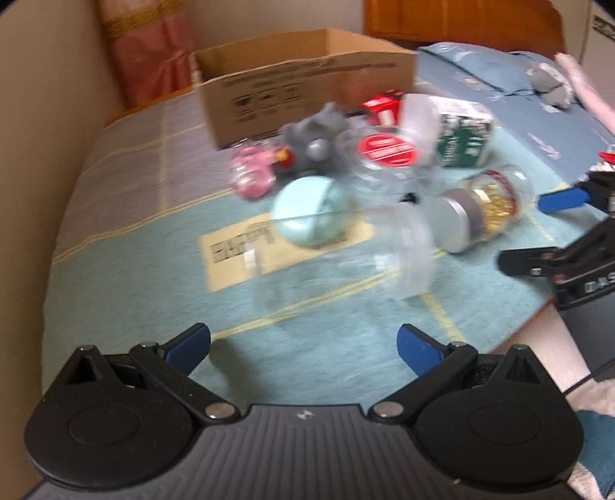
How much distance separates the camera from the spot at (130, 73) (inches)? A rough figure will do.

23in

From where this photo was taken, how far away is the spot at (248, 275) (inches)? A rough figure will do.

7in

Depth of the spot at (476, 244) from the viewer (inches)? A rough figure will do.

7in

